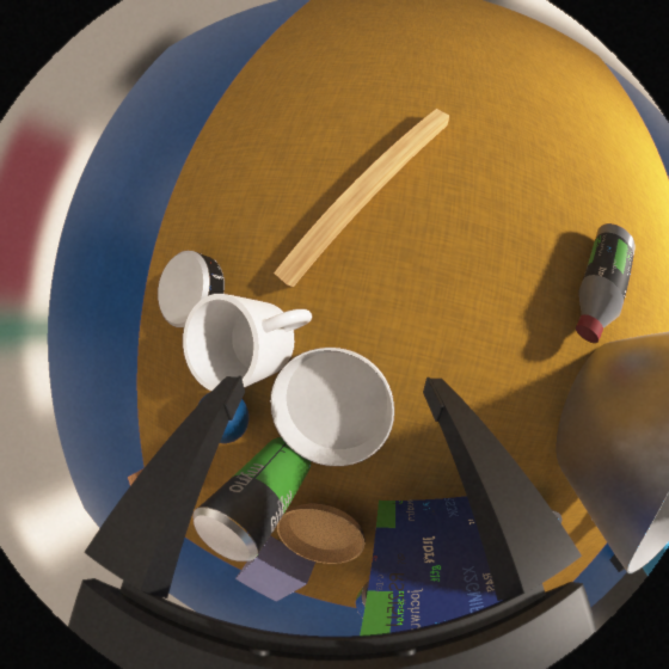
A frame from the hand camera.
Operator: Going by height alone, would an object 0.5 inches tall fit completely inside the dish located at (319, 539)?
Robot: yes
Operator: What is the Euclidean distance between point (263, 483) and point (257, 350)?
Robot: 4.0 inches
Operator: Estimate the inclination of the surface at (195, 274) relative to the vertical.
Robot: 90°
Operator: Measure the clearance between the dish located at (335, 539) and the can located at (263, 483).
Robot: 1.2 inches
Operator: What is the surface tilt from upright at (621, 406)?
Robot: 7°
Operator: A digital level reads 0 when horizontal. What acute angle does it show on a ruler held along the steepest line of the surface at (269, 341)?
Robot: 89°
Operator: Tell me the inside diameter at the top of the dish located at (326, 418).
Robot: 4.2 inches
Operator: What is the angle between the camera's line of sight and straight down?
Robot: 12°
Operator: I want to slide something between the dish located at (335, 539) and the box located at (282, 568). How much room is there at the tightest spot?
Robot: 1.0 inches
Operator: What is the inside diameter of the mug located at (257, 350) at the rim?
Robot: 2.7 inches
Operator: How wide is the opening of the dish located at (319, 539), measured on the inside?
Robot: 4.0 inches
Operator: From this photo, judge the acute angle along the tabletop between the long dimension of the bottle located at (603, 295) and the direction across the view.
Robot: 55°
